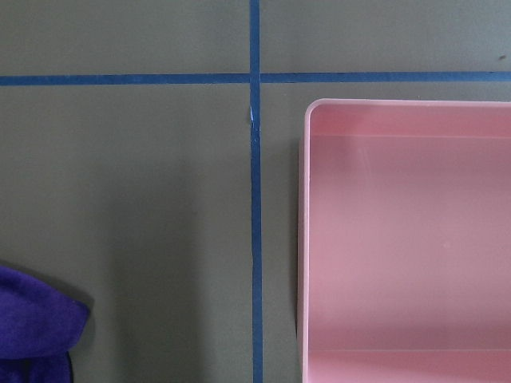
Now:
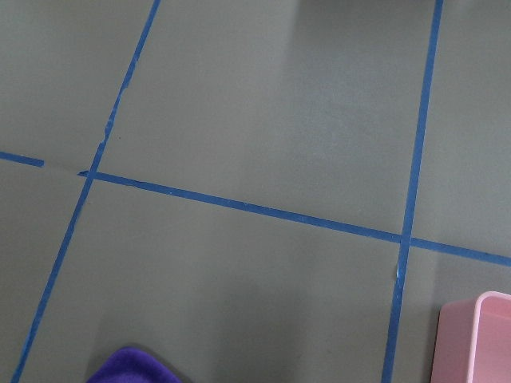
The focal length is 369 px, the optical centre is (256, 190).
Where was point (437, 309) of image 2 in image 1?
[296, 143]
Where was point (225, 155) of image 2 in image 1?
[27, 23]
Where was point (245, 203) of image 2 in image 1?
[67, 77]
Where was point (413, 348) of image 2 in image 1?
[278, 187]
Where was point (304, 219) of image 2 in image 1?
[140, 80]
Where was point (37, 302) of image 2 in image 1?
out of view
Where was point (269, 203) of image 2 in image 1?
[95, 69]
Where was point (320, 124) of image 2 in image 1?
out of view
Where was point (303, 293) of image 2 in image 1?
[156, 161]
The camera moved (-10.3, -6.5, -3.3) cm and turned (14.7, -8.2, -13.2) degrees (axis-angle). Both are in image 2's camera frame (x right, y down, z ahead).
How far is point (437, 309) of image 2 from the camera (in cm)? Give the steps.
Same point in image 1: (296, 143)
Lens distortion: small
With the camera's turn undone = (296, 143) rotated by (-14.7, 8.2, 13.2) degrees = (350, 255)
Disparity in x = 350 - 437 = -87 px
Pixels from centre = 350 - 256 = 94 px
Depth = (focal length × move right - pixels from centre × move ahead) / disparity = (369 × (-10.3) - 94 × (-3.3)) / (-87) = (-3800.7 - (-310.2)) / (-87) = -3490.5 / (-87) = 40.1 cm
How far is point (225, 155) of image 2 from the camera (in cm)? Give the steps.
Same point in image 1: (27, 23)
Lens distortion: small
With the camera's turn undone = (27, 23) rotated by (-14.7, 8.2, 13.2) degrees = (137, 99)
Disparity in x = 137 - 225 = -88 px
Pixels from centre = 137 - 256 = -119 px
Depth = (focal length × move right - pixels from centre × move ahead) / disparity = (369 × (-10.3) - (-119) × (-3.3)) / (-88) = (-3800.7 - 392.7) / (-88) = -4193.4 / (-88) = 47.7 cm
